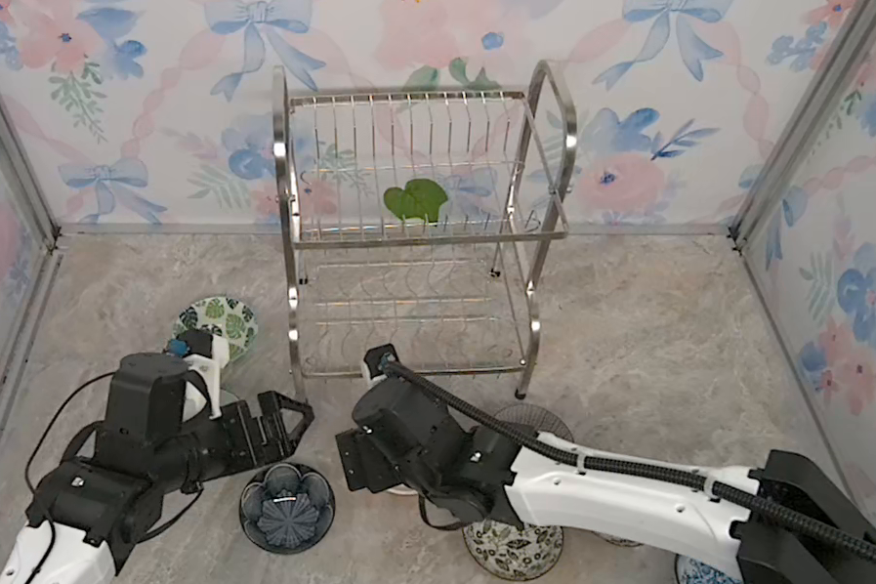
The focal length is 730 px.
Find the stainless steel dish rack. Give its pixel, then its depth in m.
(411, 217), 0.857 m
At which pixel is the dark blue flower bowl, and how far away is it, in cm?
(286, 507), 90.8 cm
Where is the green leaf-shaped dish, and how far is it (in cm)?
(419, 199), 88.1 cm
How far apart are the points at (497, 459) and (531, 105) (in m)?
0.502
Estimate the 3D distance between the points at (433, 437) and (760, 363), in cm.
66.8
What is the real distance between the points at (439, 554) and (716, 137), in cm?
76.4
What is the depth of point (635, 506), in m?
0.521
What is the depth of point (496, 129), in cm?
113.1
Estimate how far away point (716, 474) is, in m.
0.503
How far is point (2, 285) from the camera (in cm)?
114.3
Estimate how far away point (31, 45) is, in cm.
100.8
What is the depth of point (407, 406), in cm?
64.3
